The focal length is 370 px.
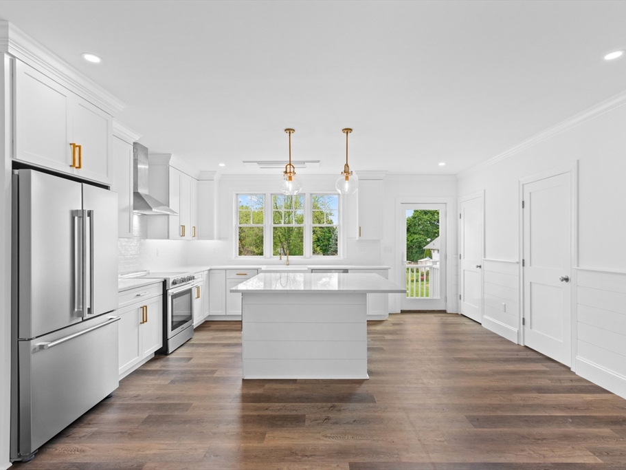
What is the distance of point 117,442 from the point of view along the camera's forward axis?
2.38 m

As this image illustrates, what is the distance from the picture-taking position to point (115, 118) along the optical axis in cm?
368

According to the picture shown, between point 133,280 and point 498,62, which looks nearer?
point 498,62

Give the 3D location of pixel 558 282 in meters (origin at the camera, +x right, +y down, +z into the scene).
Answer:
(2.63, 0.51, 4.09)

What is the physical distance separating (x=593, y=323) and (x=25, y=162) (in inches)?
186

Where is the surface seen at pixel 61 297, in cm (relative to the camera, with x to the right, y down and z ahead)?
(-166, 41, 239)

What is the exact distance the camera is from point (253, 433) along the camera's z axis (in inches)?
98.8

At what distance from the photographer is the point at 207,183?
21.1 feet

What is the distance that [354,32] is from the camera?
7.16 feet

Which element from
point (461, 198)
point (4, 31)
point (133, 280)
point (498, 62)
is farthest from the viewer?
point (461, 198)

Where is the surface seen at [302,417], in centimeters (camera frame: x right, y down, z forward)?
(-8, 135, 275)

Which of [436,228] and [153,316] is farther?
[436,228]

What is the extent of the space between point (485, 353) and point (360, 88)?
3.35m

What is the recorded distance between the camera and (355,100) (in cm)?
322

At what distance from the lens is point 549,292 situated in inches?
168

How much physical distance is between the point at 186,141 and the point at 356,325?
117 inches

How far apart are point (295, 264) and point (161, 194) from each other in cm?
262

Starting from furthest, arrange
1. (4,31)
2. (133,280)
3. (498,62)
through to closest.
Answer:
1. (133,280)
2. (498,62)
3. (4,31)

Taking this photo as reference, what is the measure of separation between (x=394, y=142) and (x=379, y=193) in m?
1.96

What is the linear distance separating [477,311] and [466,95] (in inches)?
156

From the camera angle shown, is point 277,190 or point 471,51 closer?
point 471,51

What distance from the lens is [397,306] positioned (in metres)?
6.79

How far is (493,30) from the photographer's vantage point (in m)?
2.20
